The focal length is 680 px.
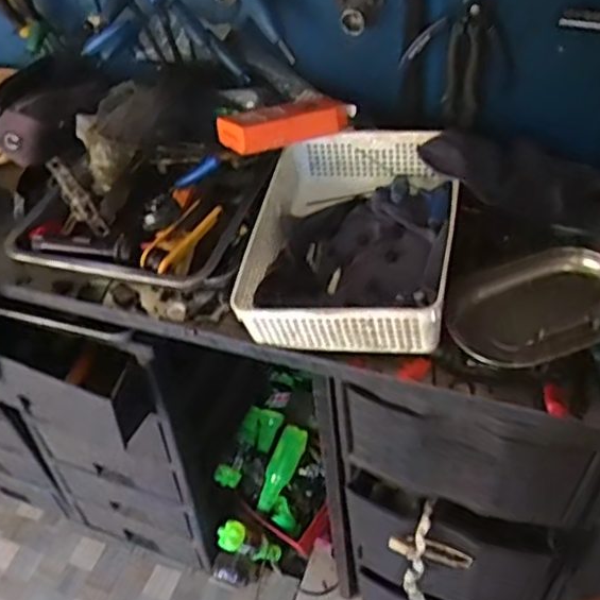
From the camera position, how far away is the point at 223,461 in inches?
56.66

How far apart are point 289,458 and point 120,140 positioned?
790 mm

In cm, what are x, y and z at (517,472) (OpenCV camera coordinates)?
(27.3, 21.6, 84.8)

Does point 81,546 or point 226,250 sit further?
point 81,546

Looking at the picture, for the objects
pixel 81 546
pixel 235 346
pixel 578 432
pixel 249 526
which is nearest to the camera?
pixel 578 432

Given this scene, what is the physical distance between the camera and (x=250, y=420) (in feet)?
4.843

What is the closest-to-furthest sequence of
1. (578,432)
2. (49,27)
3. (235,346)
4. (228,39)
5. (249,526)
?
(578,432), (235,346), (228,39), (49,27), (249,526)

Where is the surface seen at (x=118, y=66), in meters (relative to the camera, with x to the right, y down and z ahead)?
(-0.284, -0.366, 1.068)

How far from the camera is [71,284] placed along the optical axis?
3.126 feet

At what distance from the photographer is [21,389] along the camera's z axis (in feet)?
3.498

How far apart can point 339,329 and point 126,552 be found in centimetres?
105.8

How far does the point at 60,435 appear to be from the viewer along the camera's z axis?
1.302 metres

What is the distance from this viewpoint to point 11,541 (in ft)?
5.354

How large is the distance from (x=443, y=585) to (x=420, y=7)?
3.122 ft

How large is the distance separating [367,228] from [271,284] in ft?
0.500

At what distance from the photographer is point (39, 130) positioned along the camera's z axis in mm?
1007

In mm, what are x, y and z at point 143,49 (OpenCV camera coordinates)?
(-234, -376, 1024)

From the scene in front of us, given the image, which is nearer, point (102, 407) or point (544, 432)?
point (544, 432)

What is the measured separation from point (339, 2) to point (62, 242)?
19.53 inches

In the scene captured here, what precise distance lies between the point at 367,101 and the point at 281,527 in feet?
2.885

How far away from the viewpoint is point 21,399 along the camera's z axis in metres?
1.083

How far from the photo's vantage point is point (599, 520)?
0.892 meters

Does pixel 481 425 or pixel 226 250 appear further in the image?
pixel 226 250
